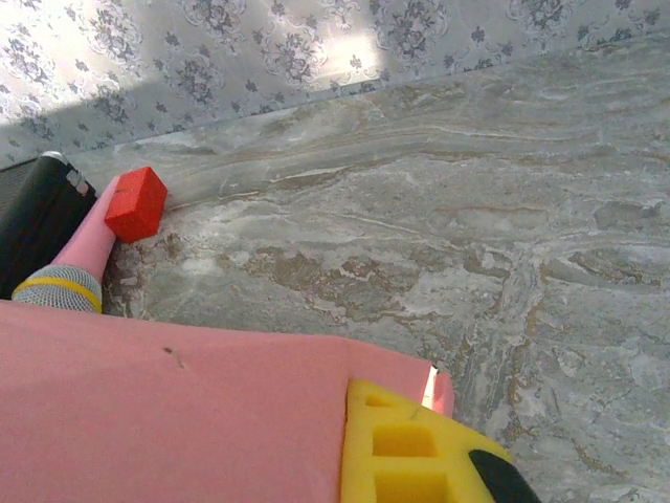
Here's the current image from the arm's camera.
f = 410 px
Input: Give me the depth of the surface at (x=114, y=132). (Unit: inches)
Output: Close to 19.8 inches.
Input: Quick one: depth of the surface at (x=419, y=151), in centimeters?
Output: Looks like 31.4 centimeters.
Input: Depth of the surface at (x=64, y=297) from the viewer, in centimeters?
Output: About 25.9 centimeters from the camera.
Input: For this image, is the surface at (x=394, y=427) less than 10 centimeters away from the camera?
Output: yes
